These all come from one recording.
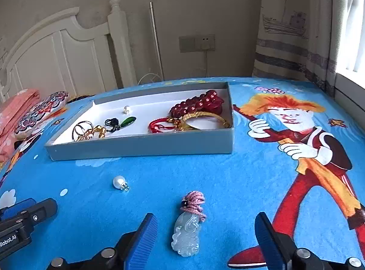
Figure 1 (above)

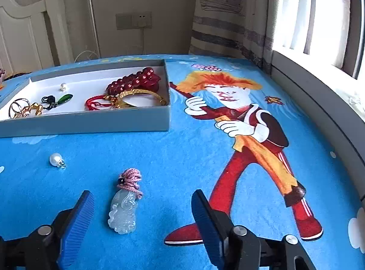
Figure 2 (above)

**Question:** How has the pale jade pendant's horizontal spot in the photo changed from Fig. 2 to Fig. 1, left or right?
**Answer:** right

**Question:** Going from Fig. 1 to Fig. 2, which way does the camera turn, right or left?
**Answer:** right

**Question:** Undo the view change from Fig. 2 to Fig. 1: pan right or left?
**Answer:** right

